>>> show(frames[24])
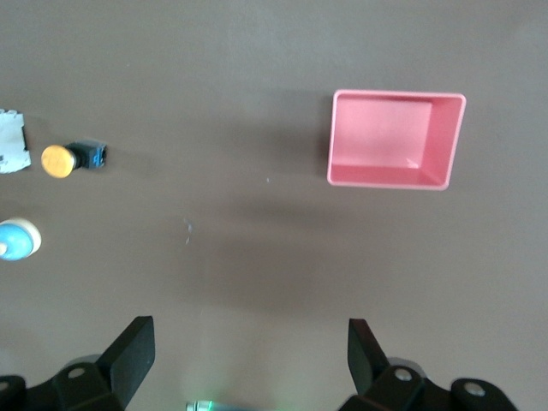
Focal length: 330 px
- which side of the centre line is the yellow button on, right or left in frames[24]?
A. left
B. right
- A. left
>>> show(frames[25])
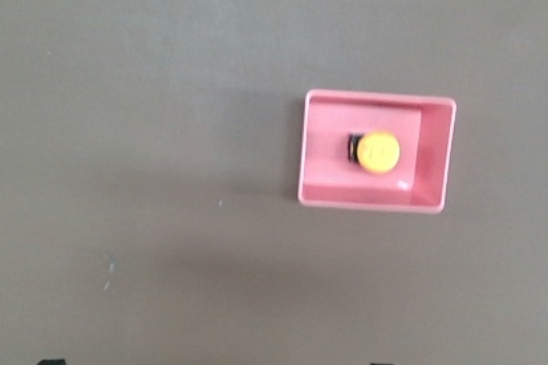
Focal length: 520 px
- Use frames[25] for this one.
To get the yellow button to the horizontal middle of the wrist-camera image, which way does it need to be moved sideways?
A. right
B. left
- B. left
